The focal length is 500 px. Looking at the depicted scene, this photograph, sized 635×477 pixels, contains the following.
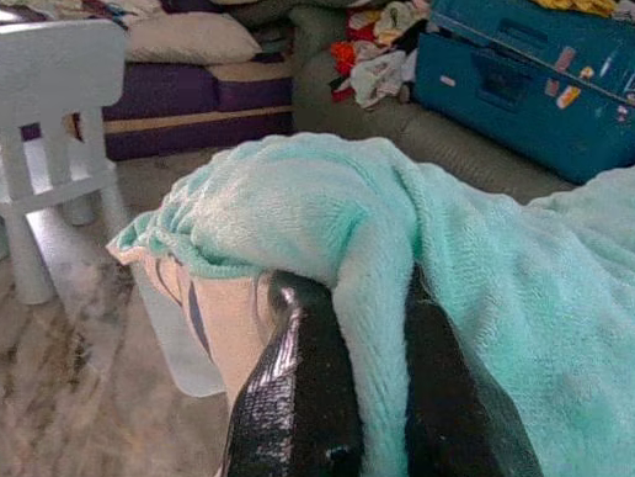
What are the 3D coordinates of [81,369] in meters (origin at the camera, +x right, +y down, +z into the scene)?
(-0.532, 0.295, 1.119)

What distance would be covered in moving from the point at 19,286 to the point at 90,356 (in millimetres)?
281

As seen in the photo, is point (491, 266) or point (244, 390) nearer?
point (244, 390)

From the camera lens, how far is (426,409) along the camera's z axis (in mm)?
58

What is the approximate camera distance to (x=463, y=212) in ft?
0.372

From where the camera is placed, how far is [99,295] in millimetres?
1313

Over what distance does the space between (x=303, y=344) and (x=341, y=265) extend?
0.017 metres

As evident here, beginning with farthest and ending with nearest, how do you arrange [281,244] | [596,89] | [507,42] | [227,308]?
[507,42], [596,89], [227,308], [281,244]

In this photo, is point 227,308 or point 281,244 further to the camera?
point 227,308

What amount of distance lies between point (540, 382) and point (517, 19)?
119.0cm

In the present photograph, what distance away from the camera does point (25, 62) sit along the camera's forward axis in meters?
0.990

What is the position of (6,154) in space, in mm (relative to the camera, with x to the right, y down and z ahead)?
(-664, -178, 1066)

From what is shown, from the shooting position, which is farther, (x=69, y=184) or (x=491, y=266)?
(x=69, y=184)

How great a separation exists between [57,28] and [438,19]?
886mm

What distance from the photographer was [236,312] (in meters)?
0.110

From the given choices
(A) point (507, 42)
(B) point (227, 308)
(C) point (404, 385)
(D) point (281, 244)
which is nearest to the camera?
(C) point (404, 385)

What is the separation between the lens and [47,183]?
1.188m

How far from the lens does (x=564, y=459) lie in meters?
0.092

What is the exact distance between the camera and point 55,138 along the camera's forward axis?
1134 mm

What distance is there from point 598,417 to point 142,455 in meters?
1.040

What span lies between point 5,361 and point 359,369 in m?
1.297

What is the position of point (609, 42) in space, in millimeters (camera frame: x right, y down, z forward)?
(561, -376, 957)

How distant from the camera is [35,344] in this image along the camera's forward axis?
3.814ft
